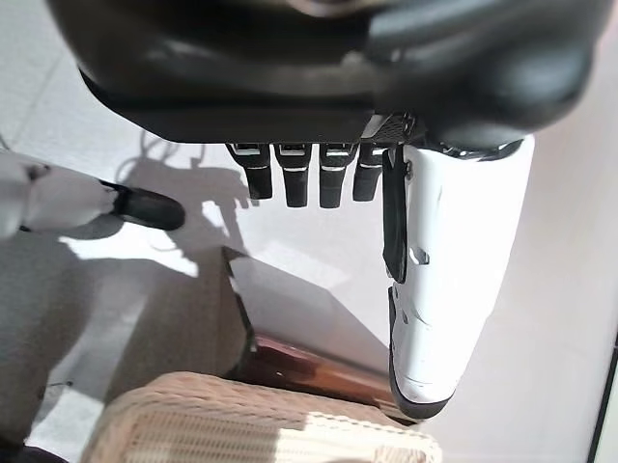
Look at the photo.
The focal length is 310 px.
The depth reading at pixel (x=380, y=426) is 29.6cm.
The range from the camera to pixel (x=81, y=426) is 45.3cm.
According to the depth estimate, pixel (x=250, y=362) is 27.6cm from the camera.
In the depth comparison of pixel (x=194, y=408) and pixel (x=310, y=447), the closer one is pixel (x=194, y=408).
